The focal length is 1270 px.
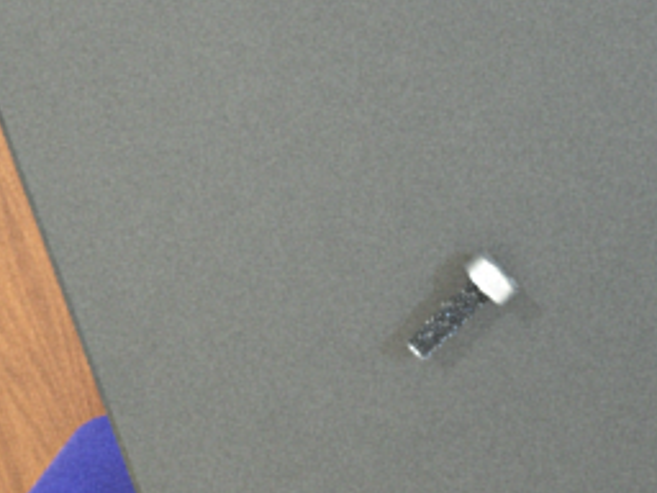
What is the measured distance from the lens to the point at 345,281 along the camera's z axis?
26.2 centimetres

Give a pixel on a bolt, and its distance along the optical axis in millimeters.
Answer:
(465, 304), 254 millimeters

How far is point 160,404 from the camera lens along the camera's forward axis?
0.27m

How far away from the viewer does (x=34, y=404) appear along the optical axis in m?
1.02

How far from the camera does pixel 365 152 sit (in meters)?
0.26

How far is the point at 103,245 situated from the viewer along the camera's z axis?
26.4cm

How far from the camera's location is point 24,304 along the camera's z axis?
100.5 cm

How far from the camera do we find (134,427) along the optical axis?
0.27 metres

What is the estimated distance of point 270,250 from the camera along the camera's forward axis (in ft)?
0.86
